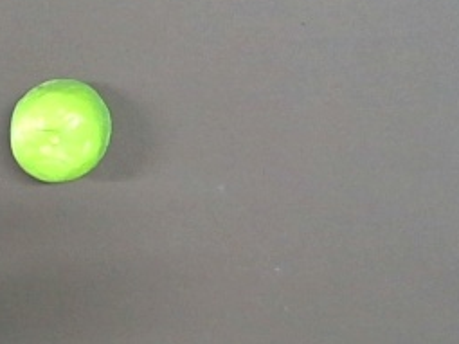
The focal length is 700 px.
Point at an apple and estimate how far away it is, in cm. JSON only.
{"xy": [60, 130], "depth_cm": 49.5}
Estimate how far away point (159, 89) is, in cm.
55.7
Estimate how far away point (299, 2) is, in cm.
53.9
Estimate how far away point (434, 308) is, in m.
0.602
